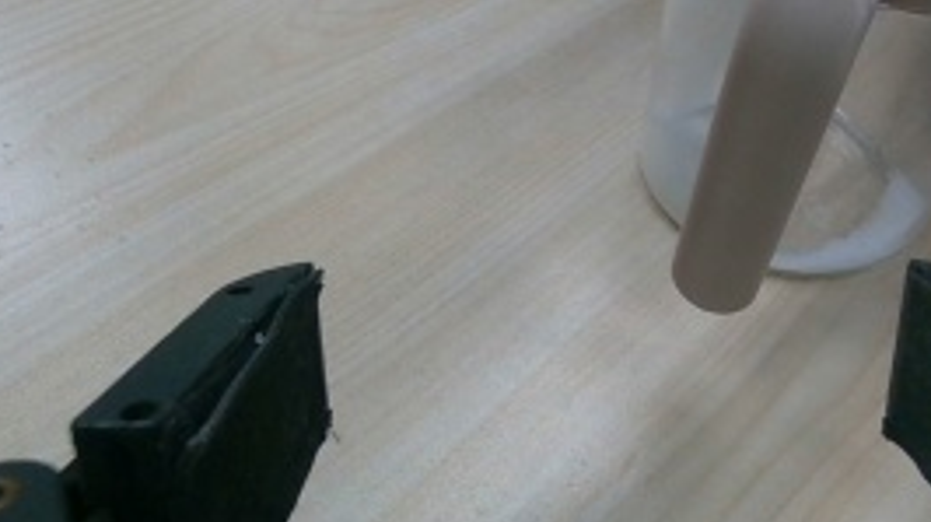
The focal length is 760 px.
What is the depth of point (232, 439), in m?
0.07
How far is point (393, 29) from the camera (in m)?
0.25
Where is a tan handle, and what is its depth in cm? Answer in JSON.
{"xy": [813, 1], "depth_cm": 11.0}
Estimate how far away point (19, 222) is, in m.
0.19
